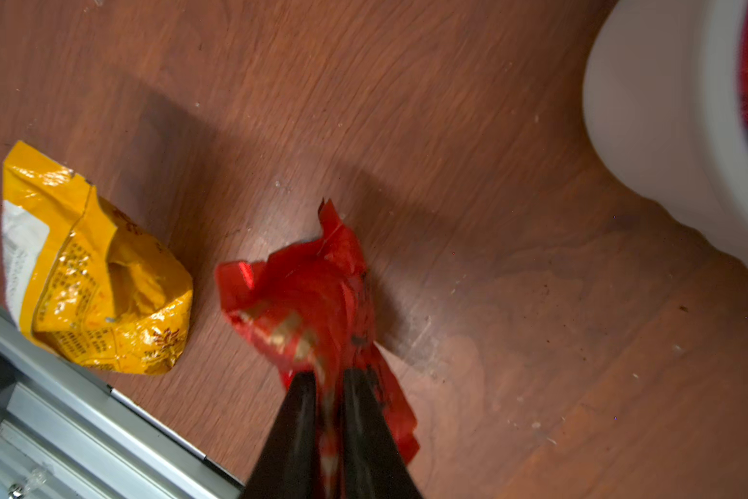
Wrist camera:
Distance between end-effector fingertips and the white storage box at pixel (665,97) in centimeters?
10.7
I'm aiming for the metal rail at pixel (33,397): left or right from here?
left
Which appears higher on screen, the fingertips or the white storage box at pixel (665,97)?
the white storage box at pixel (665,97)
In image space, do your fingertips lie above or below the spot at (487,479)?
above
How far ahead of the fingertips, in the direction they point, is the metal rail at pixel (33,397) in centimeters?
5.5
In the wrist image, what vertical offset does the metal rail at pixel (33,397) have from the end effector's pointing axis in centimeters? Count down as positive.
+8.5
